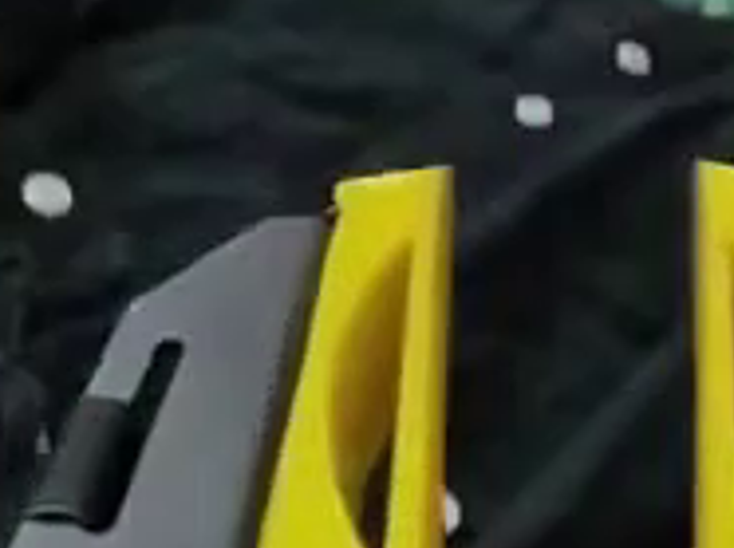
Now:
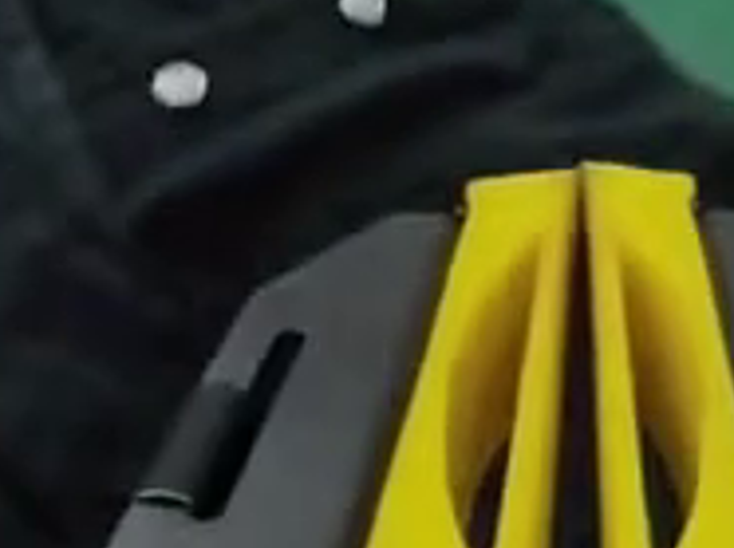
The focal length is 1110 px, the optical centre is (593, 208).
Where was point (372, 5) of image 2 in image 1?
[640, 59]
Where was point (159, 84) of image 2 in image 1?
[520, 112]
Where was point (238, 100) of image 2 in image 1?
[575, 122]
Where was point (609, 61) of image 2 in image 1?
out of view
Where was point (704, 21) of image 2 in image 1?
out of view
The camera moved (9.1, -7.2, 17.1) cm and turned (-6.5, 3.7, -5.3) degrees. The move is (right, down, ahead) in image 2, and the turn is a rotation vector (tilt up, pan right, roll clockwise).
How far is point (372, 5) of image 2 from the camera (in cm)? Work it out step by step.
In image 1: (640, 59)
Lens distortion: small
Without the rotation = (640, 59) rotated by (6.5, -3.7, 5.3) degrees = (588, -70)
Shift in x = 588 − 372 = 216 px
Pixels from centre = 588 − 593 = -5 px
Depth = (focal length × move right − pixels from centre × move ahead) ÷ shift = (1110 × 9.1 − (-5) × 17.1) ÷ 216 = (10101 − (-85.5)) ÷ 216 = 10186.5 ÷ 216 = 47.2 cm
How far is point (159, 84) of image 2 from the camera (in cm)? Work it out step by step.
In image 1: (520, 112)
Lens distortion: too large to triangulate
Depth ≈ 38.5 cm
